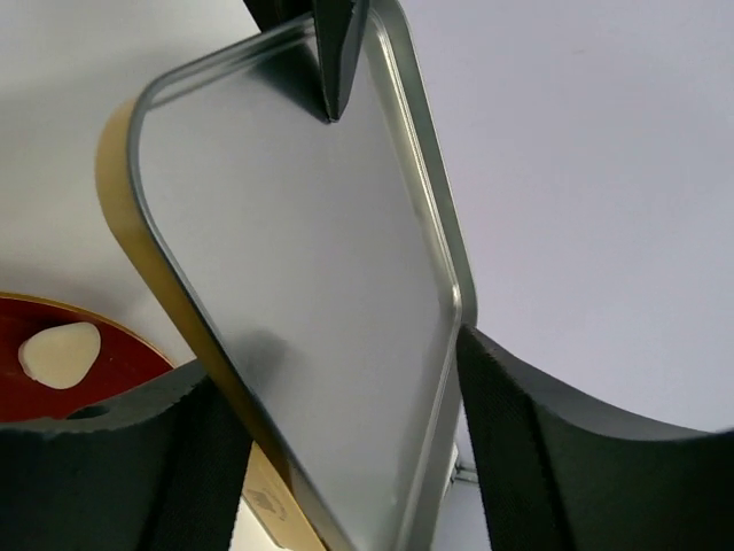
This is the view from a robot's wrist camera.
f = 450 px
With respect to the TCP, which is closer, the round red plate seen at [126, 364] or the lid? The lid
